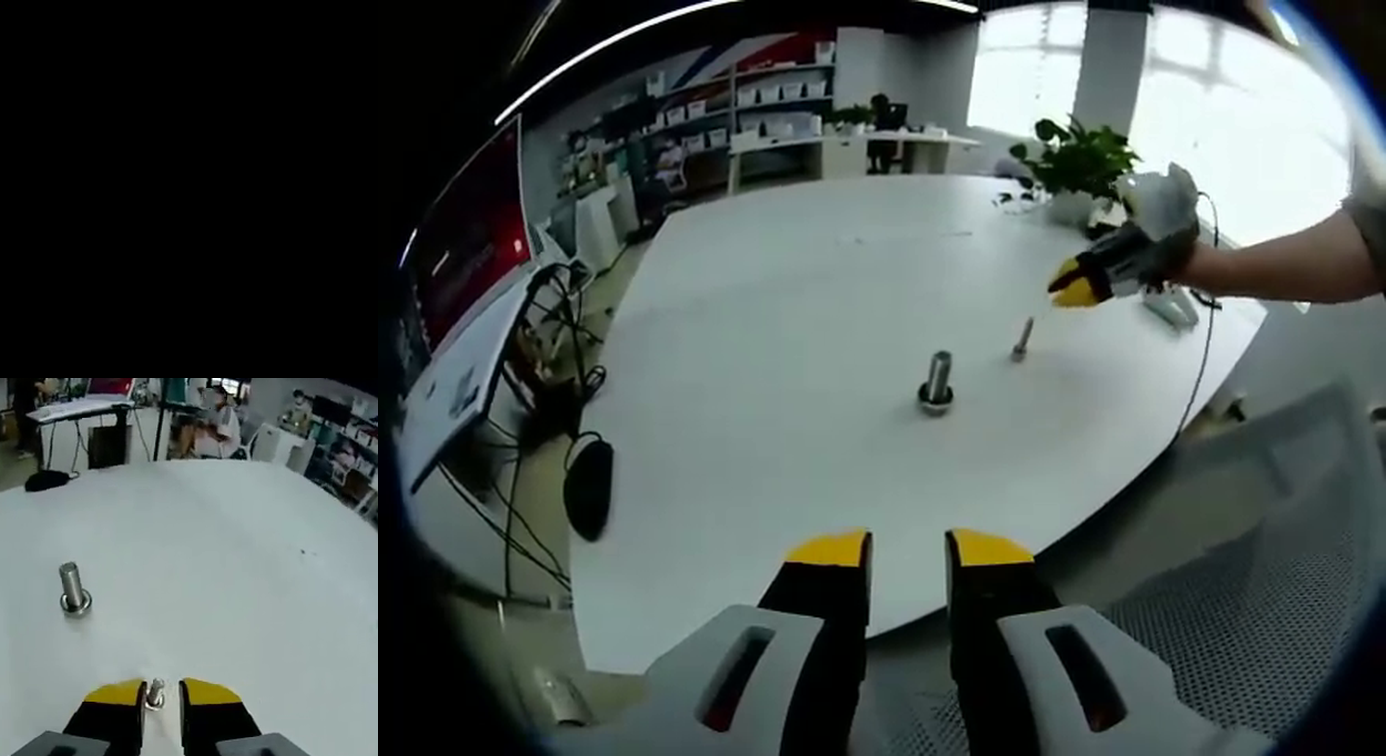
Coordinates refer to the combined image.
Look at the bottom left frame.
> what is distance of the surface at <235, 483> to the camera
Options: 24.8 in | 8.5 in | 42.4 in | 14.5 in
24.8 in
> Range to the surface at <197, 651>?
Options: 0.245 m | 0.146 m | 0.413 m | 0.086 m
0.245 m
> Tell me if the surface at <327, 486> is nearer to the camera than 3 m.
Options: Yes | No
No
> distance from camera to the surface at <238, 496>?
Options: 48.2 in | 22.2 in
22.2 in
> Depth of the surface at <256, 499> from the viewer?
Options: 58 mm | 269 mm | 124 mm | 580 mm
580 mm
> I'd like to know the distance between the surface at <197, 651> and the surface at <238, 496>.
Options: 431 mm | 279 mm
431 mm
